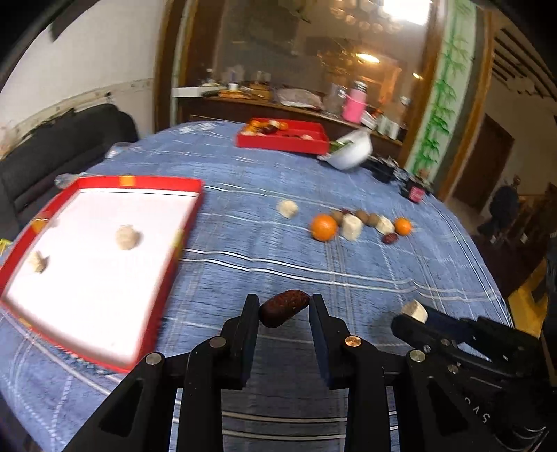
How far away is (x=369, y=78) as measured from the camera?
693 millimetres

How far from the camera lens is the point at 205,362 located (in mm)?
66

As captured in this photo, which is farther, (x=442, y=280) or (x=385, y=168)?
(x=385, y=168)

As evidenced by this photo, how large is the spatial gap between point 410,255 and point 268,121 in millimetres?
600

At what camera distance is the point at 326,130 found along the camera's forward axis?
0.78 metres

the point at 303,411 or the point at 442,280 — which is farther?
the point at 442,280

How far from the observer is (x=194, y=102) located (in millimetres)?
903

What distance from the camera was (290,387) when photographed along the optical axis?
0.451 feet

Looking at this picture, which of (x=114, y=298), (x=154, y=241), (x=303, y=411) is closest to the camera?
(x=303, y=411)

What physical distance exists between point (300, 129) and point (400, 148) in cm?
43.6

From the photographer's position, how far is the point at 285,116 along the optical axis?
0.79m

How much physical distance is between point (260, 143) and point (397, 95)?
76.3 cm

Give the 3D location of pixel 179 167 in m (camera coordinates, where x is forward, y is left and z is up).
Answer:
(0.353, 0.190, 0.149)

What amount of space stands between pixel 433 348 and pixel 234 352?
0.12 metres

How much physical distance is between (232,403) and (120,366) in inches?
3.69

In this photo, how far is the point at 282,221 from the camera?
11.43 inches

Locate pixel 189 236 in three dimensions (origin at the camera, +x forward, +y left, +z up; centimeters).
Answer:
(23.7, 10.6, 1.2)

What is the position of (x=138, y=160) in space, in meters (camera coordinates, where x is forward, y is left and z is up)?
(0.367, 0.309, 0.189)

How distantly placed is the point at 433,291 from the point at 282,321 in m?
0.25

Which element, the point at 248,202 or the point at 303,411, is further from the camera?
the point at 248,202

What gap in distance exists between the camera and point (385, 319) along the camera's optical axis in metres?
0.20

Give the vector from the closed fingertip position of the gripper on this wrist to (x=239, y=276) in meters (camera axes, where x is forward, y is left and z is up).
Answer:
(0.080, 0.040, 0.005)

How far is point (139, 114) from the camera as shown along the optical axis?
1076 mm

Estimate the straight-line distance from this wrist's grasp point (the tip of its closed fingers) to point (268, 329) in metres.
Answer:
0.06

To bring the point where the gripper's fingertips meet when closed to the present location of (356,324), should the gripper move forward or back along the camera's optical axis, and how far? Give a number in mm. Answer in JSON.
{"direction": "forward", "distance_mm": 59}

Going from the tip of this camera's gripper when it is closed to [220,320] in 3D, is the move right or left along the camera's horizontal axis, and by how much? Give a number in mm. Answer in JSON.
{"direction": "left", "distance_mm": 50}

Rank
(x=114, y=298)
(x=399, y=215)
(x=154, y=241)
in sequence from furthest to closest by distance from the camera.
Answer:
1. (x=399, y=215)
2. (x=154, y=241)
3. (x=114, y=298)
